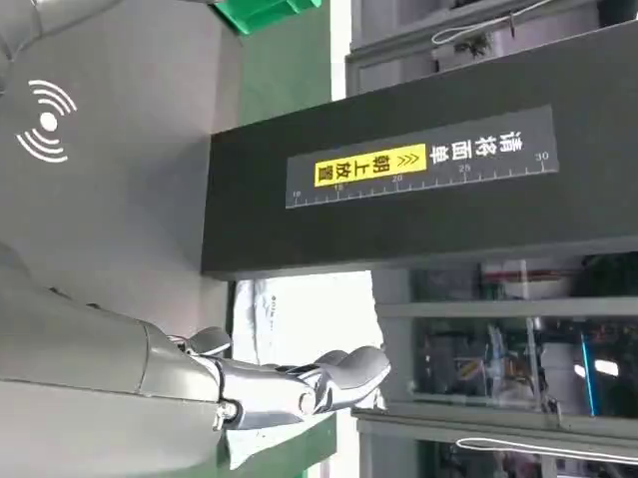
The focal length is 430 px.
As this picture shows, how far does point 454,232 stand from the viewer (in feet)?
1.043

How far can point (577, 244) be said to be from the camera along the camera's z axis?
289 mm

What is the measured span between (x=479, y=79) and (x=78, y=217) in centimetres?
31.4

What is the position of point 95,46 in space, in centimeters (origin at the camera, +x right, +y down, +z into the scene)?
(-17.3, -15.0, 31.8)

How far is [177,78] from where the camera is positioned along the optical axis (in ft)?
1.322

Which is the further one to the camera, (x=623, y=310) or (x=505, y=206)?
(x=623, y=310)

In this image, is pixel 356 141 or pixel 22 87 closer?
pixel 22 87

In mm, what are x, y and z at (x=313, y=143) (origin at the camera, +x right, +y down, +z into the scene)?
(-6, -85, 386)

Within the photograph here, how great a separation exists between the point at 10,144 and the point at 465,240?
12.06 inches

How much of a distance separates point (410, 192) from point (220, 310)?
0.716 feet

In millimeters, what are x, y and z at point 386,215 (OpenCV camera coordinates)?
(52, -19, 342)

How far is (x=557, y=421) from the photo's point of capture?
2.170m

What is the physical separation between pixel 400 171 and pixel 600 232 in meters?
0.137

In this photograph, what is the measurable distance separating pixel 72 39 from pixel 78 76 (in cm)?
2.7

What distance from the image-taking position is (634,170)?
0.284 metres

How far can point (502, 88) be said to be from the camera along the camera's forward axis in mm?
331

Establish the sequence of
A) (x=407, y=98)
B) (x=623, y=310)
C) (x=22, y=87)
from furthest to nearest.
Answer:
(x=623, y=310), (x=407, y=98), (x=22, y=87)

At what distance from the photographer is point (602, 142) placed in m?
0.296

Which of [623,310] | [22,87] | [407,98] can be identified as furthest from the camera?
[623,310]

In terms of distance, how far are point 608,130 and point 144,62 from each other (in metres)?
0.357

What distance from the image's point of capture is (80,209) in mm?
290

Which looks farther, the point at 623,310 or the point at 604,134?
the point at 623,310

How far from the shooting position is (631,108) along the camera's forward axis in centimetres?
29.4
